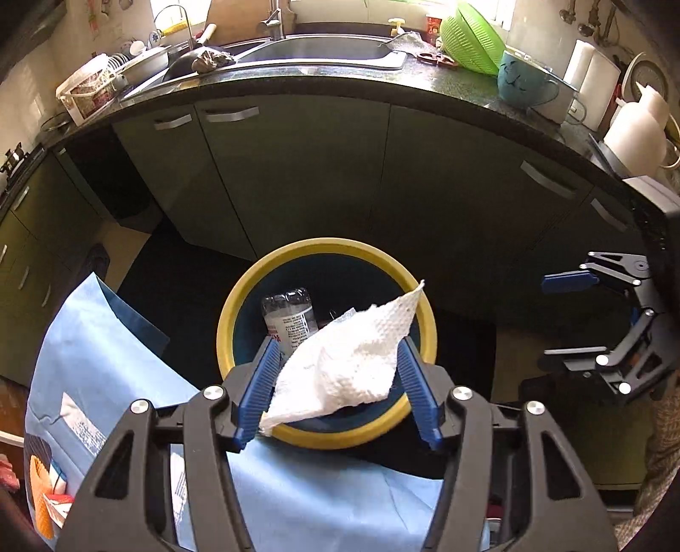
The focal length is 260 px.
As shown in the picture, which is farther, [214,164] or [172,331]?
[172,331]

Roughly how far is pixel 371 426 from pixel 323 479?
6.8cm

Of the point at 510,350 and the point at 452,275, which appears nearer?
the point at 452,275

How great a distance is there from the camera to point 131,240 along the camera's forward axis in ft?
3.766

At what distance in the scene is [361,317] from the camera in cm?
17.0

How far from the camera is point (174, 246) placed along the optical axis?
1087mm

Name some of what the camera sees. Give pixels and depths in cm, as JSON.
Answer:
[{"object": "white paper towel", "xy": [340, 365], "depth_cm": 14.2}, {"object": "yellow-rimmed bin", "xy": [426, 336], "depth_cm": 25.6}]

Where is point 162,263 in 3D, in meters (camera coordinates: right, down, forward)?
(-0.839, -0.071, 1.049)

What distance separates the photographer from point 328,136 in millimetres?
419

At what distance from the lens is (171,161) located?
57.4 cm

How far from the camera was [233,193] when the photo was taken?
2.104ft

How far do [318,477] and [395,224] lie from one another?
517mm

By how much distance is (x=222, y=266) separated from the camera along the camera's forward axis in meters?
1.022

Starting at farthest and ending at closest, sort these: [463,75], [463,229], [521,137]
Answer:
[463,229] > [463,75] > [521,137]

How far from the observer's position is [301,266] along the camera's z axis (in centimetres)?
32.3

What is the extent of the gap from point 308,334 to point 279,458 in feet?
0.475

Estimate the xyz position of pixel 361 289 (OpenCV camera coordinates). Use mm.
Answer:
(32, 14, 349)

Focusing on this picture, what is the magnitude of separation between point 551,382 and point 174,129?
1.567 m
